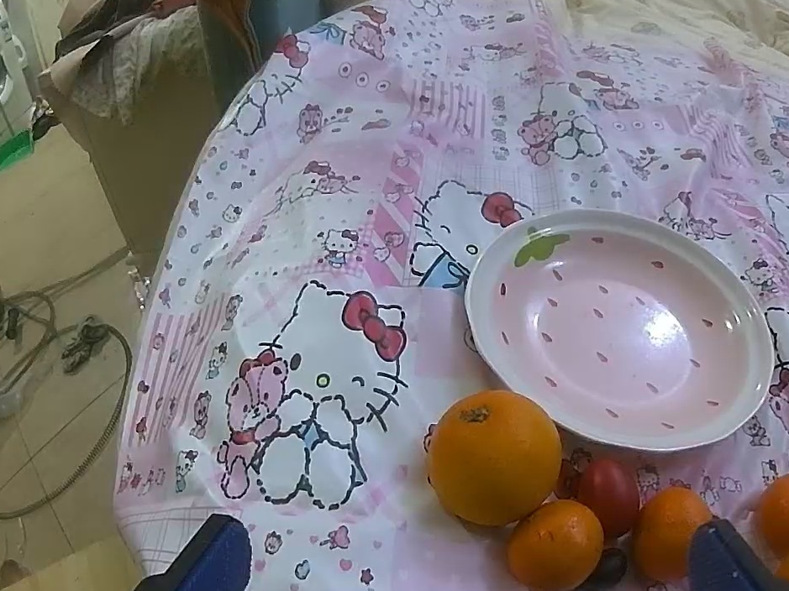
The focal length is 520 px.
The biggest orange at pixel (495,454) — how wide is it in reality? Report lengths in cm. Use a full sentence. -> Edge to edge, the biggest orange at pixel (495,454) spans 5.8 centimetres.
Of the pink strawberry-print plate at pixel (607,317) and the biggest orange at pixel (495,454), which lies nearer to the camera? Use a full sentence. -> Comparing the pink strawberry-print plate at pixel (607,317) with the biggest orange at pixel (495,454), the nearer to the camera is the biggest orange.
